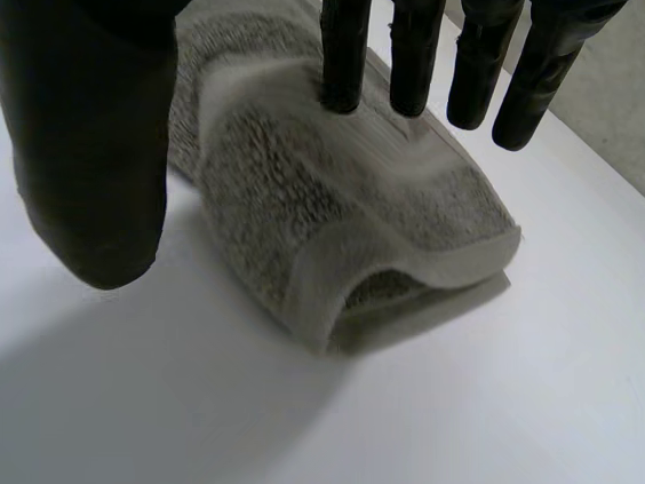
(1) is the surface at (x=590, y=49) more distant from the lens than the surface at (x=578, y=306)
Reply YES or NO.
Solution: YES
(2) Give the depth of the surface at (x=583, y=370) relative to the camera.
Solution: The camera sees the surface at (x=583, y=370) at a depth of 0.303 m.
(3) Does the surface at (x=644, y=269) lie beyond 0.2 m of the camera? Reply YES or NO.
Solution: YES
